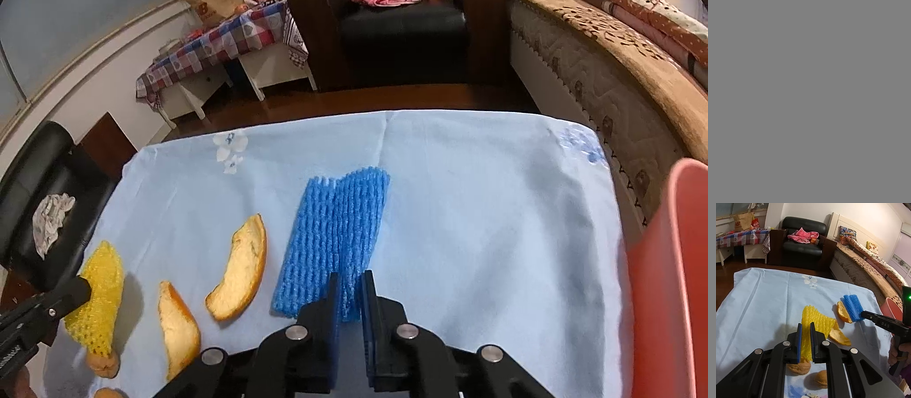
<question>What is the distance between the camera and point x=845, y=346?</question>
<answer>approximately 175 millimeters</answer>
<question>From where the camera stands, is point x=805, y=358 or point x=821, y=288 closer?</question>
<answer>point x=805, y=358</answer>
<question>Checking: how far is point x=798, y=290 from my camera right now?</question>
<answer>approximately 242 millimeters</answer>
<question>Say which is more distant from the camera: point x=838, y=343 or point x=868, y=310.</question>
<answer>point x=868, y=310</answer>
